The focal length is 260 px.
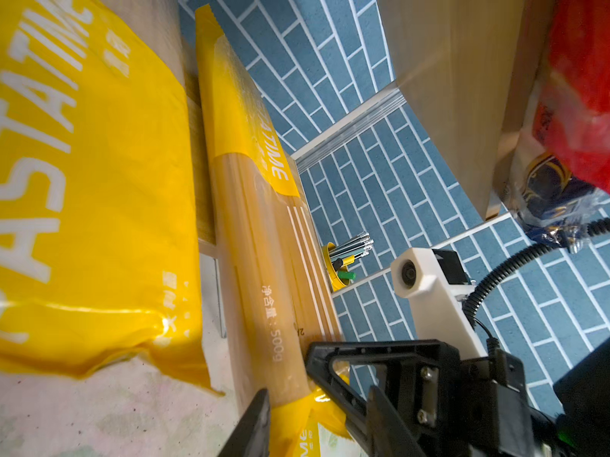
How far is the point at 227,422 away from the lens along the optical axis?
0.949ft

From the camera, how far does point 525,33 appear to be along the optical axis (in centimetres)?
9.4

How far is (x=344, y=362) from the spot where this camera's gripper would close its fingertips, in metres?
0.046

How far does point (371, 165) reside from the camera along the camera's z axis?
69.3cm

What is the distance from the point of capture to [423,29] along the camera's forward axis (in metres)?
0.179

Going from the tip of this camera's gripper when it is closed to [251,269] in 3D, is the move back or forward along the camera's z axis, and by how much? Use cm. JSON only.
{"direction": "forward", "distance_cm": 3.2}

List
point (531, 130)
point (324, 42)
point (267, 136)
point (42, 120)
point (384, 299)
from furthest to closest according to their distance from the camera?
point (384, 299) > point (324, 42) > point (267, 136) > point (531, 130) > point (42, 120)

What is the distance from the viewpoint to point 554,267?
481 millimetres

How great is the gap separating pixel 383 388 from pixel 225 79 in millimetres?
211

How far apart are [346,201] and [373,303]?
0.264 metres

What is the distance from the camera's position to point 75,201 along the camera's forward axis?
77 millimetres

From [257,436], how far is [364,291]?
24.09 inches

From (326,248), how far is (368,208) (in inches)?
8.48

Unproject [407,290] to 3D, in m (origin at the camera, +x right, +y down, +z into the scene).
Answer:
(0.076, 0.044, 0.183)

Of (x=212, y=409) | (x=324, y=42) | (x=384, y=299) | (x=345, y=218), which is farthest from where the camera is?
(x=345, y=218)

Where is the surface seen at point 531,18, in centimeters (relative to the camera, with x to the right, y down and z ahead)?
(7.8, -6.7, 9.1)

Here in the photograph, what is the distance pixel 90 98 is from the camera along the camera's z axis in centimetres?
10.0

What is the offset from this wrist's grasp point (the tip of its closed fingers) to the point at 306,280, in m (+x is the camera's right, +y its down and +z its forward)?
(-0.003, -0.028, 0.068)

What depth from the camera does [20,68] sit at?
8.3 centimetres

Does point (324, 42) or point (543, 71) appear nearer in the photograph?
point (543, 71)

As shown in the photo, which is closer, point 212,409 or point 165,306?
point 165,306

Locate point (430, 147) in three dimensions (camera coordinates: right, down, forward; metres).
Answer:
(0.309, -0.182, 0.629)

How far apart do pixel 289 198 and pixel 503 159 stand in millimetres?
142

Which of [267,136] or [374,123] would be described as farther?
[374,123]

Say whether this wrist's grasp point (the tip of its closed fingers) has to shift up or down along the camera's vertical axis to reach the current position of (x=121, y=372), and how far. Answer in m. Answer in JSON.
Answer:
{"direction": "down", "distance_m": 0.063}

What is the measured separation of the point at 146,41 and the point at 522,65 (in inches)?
7.13

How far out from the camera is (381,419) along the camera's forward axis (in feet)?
0.233
